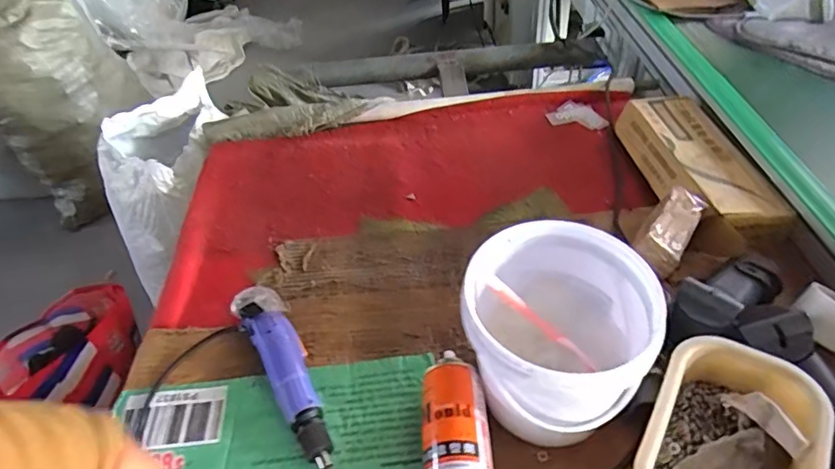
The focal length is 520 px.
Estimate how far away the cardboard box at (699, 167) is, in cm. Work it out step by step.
Opposite edges: (633, 99), (754, 238)
Physical span ≈ 28.0 cm
Span in pixels = √((754 − 633)² + (238 − 99)²) = 184 px
Depth = focal length × physical span ÷ span in pixels = 520 × 28.0 ÷ 184 = 79.1 cm
